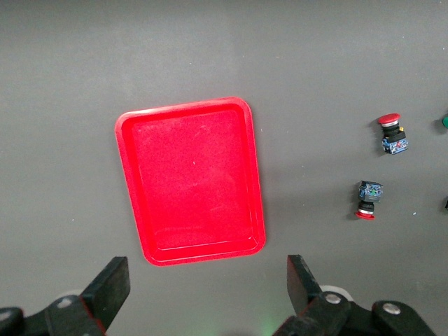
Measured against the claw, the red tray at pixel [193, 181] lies left.
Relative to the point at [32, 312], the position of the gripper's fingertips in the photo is higher.
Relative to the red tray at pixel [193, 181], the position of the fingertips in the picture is lower.
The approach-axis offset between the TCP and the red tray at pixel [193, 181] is 0.408 m.
